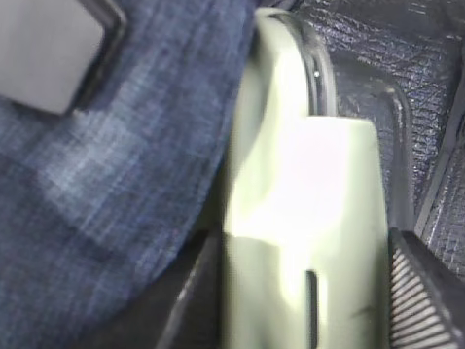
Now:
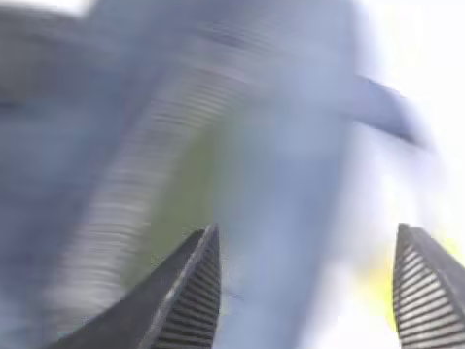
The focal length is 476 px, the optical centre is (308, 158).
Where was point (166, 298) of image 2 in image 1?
on the gripper
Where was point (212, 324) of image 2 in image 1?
on the gripper
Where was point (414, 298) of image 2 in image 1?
on the gripper
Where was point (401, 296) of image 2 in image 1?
on the gripper
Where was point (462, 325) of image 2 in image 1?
on the gripper
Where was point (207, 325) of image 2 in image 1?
on the gripper
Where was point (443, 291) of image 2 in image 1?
on the gripper
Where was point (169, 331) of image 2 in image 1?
on the gripper
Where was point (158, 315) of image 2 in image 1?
on the gripper
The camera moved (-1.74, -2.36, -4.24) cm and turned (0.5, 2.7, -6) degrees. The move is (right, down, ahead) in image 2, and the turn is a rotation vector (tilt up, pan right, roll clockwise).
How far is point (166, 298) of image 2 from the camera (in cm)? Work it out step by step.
In image 1: it moves with the camera, so can't triangulate
Estimated depth ≈ 8.4 cm
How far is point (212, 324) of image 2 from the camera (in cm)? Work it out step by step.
In image 1: it moves with the camera, so can't triangulate
Estimated depth ≈ 11.2 cm
